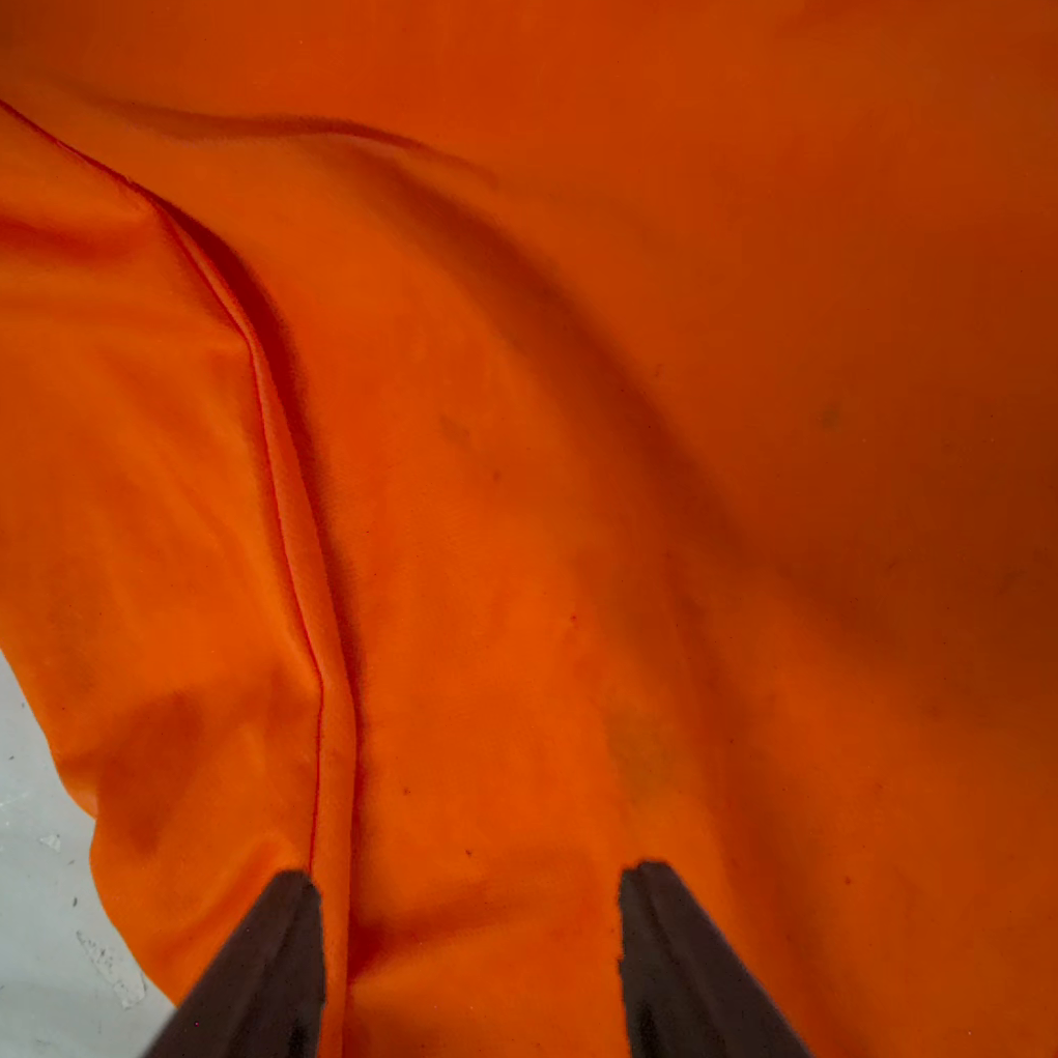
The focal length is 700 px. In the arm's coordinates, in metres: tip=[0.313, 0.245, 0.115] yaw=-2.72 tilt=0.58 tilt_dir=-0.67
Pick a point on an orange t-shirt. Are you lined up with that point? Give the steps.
Orange t-shirt: at (701, 384)
Going straight down, the gripper lands at: (571, 730)
Error right in the image ≈ 0.033 m
Error up in the image ≈ 0.083 m
Image right, in the arm's axes = (cos(yaw), sin(yaw)) = (cos(-2.72), sin(-2.72)) = (-0.912, -0.409)
Image up, in the arm's axes = (-sin(yaw), cos(yaw)) = (0.409, -0.912)
Move = error right * image right + error up * image up = 0.033 * (-0.912, -0.409) + 0.083 * (0.409, -0.912) = (0.004, -0.089) m
New position = tip + move = (0.313, 0.245) + (0.004, -0.089) = (0.317, 0.156) m
Distance to move = sqrt(0.004^2 + (-0.089)^2) = 0.089 m
Lined up (within 0.02 m)? 0.089 >= 0.02, so no
